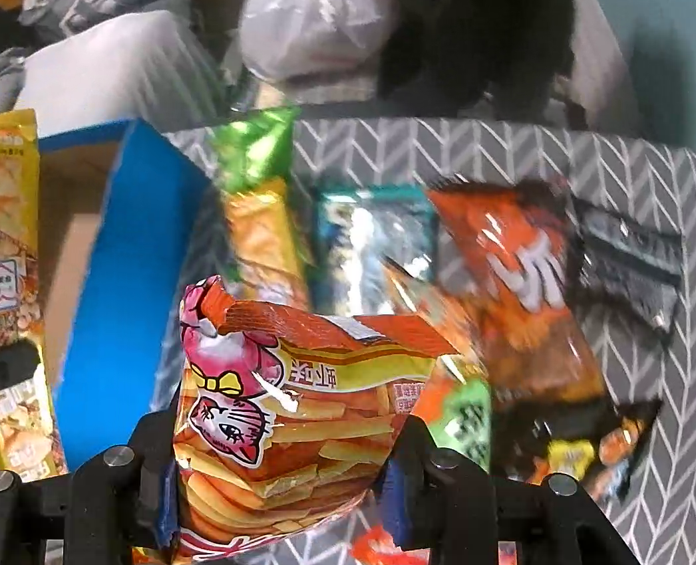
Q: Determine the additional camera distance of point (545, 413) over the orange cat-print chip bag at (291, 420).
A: About 143 mm.
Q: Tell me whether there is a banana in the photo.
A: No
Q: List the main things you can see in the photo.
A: Snack packets, a blue box, patterned cloth, black gripper
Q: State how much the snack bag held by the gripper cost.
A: I can't tell from the photo what the bag cost.
